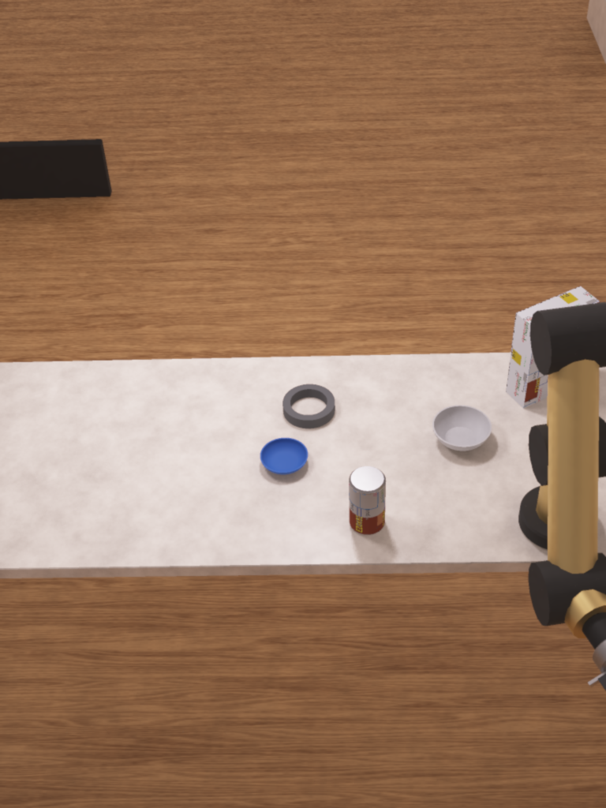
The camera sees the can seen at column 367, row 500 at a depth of 6.2 feet.
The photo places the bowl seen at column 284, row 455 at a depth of 6.9 feet.
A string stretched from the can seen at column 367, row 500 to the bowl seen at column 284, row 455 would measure 0.9 feet.
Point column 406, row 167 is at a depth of 13.1 feet.
